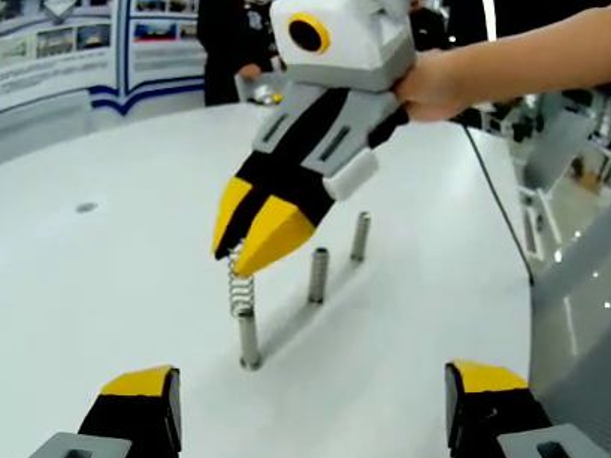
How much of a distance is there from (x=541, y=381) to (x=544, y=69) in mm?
294

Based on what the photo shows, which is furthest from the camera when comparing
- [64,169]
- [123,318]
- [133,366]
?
[64,169]

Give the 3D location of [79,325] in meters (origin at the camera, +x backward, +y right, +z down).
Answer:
(-0.227, -0.206, 0.090)

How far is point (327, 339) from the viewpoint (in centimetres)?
25.6

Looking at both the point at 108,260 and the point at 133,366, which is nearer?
the point at 133,366

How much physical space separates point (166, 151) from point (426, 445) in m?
0.721

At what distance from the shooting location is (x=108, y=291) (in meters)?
0.271

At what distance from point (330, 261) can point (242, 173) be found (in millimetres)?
192

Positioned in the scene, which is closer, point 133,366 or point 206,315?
point 133,366

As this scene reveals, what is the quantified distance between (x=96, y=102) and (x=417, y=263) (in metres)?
2.243

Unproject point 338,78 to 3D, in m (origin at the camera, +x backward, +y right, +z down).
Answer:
(-0.172, 0.019, -0.089)

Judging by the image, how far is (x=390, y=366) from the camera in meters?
0.233

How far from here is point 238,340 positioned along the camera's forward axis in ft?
0.807

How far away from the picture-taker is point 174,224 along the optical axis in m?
0.395

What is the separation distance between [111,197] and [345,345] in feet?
1.410

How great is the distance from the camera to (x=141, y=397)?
0.074 metres

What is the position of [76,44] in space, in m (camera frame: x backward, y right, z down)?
(-1.363, -1.462, -1.167)

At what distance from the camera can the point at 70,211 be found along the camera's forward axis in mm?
399

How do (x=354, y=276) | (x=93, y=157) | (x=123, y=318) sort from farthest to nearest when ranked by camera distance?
(x=93, y=157) → (x=354, y=276) → (x=123, y=318)

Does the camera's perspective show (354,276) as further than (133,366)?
Yes

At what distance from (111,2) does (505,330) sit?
2.476m

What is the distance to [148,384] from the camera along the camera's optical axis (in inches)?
3.27

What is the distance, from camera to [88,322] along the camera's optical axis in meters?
0.232
